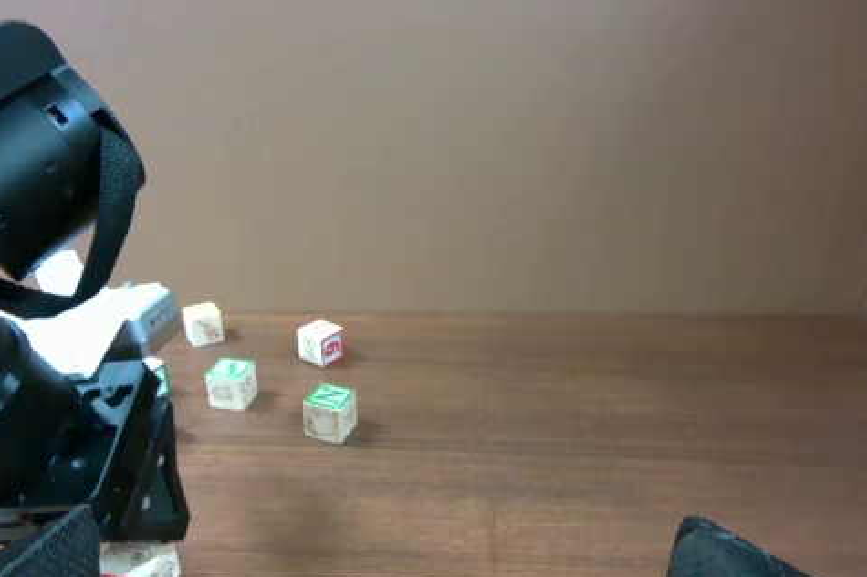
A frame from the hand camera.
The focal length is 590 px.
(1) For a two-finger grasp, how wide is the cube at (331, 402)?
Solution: 0.038 meters.
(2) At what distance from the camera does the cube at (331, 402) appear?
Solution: 0.424 meters.
